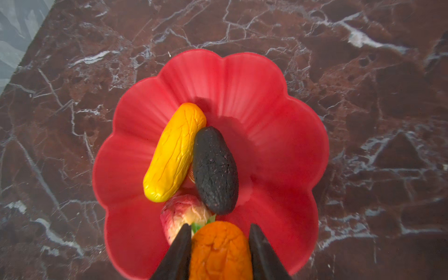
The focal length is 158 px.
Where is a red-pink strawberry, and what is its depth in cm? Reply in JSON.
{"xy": [181, 213], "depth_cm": 15.8}
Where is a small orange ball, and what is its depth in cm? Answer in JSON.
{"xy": [219, 250], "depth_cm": 7.5}
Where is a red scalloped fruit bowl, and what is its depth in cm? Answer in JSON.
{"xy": [241, 84], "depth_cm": 19.6}
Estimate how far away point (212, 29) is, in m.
0.269
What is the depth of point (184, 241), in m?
0.077
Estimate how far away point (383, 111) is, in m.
0.184
